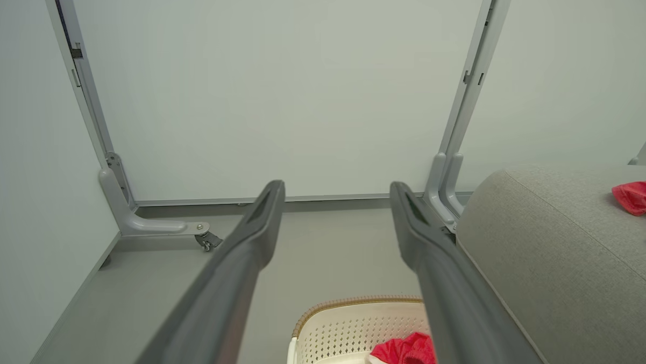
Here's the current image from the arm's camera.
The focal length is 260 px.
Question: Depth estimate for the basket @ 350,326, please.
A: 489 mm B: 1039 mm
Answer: A

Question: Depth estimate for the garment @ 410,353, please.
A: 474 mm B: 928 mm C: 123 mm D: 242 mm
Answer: A

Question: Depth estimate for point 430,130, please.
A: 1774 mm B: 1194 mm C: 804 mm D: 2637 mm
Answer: C

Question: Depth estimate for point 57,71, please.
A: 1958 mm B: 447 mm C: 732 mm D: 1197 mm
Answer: B

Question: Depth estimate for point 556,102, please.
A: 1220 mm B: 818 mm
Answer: B

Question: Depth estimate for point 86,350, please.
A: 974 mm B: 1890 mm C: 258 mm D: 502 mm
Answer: D

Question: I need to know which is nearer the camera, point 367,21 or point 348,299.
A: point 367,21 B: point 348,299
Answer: B

